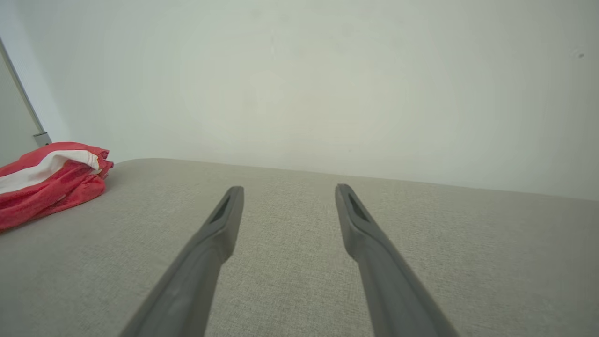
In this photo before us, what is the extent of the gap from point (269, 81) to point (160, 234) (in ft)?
1.374

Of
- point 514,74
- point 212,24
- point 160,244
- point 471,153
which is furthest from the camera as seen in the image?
point 212,24

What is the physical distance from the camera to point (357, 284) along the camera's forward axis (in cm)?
20.6

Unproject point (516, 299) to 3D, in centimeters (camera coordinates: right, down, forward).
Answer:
(18.1, 9.6, 18.4)

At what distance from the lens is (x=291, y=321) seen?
182 mm

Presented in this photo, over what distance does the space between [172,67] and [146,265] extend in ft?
1.913

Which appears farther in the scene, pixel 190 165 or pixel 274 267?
pixel 190 165

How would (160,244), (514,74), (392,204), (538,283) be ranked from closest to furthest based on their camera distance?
(538,283) → (160,244) → (392,204) → (514,74)

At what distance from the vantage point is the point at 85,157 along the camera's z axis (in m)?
0.365

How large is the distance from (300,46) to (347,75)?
0.394 ft

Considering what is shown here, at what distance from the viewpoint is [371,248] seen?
77 millimetres

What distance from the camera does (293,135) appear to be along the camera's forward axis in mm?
582

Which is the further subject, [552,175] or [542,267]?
[552,175]

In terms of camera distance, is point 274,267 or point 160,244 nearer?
point 274,267

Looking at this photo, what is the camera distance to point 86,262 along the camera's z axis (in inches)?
9.75

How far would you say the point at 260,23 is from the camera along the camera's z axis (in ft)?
1.630

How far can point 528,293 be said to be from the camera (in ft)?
0.617

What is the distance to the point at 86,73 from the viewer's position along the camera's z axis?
72.4cm

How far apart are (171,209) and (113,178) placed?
23.7cm

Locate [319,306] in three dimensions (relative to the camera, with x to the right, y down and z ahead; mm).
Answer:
(15, 101, 190)

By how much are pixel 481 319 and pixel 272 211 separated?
23.8 cm

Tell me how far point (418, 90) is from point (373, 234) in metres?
0.478

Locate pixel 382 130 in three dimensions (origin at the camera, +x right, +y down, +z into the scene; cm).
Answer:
(18.0, -12.4, 51.1)
